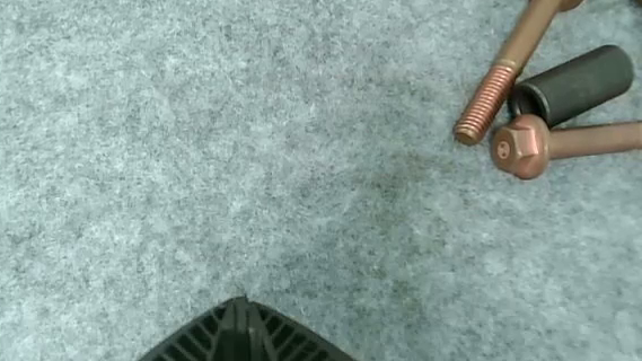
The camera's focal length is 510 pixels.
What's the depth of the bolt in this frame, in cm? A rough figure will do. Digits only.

17

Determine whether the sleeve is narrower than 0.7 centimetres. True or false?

False.

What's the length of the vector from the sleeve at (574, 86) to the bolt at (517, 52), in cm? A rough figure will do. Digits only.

2

